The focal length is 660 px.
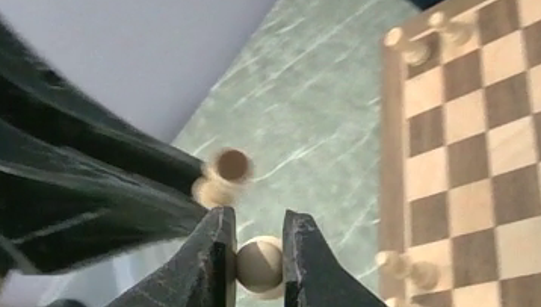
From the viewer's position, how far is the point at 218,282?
0.356 feet

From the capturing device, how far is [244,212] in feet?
1.947

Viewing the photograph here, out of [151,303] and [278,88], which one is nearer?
[151,303]

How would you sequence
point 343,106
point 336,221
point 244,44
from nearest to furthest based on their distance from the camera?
point 336,221 < point 343,106 < point 244,44

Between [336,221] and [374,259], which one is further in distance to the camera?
[336,221]

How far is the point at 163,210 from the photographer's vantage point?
247 millimetres

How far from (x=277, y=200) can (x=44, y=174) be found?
0.342m

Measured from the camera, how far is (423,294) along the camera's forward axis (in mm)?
386

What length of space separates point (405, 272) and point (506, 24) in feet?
0.557

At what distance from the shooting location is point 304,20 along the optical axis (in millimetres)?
630

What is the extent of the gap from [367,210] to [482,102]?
12.2cm

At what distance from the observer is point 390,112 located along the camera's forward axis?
462 millimetres

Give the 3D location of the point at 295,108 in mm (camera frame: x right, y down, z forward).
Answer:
(23, -41, 591)

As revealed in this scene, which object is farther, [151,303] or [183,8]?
[183,8]

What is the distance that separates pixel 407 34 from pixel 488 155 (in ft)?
0.423

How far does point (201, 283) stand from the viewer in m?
0.098

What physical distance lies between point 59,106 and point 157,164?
42 mm

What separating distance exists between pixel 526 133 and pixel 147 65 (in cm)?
44.4

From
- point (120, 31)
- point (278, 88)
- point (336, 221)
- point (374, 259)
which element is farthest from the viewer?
point (120, 31)

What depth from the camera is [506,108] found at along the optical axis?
1.266ft

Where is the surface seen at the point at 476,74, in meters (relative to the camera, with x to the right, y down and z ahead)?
(0.131, -0.050, 0.413)

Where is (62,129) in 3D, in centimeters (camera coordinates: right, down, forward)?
(-7.9, -0.9, 25.1)

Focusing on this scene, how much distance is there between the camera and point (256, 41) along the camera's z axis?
2.249 feet
